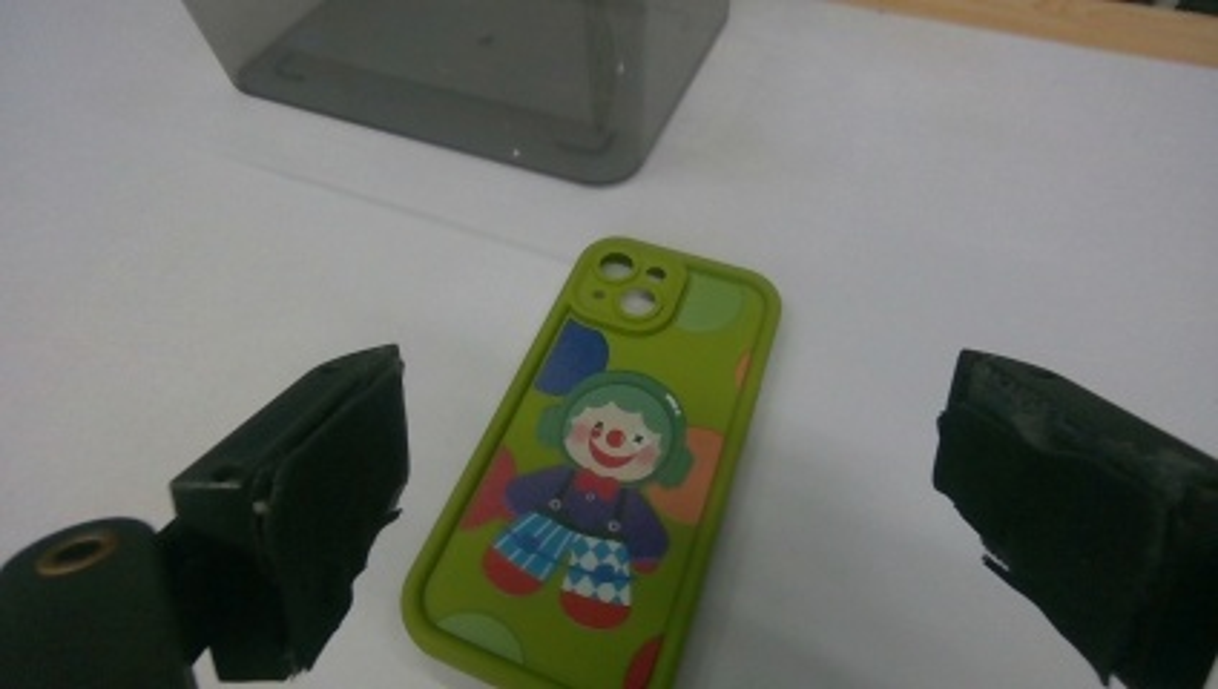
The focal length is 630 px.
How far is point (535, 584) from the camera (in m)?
0.168
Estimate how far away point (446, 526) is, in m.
0.178
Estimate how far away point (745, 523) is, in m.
0.187
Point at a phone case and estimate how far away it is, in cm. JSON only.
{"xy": [555, 578], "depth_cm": 16.9}
